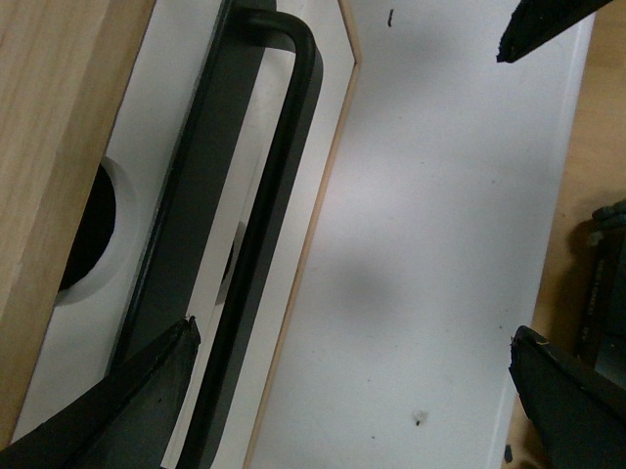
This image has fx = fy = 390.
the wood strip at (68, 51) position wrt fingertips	65 millimetres to the left; 63 millimetres up; 21 millimetres forward
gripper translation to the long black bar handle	22 millimetres to the left; 65 millimetres up; 73 millimetres forward
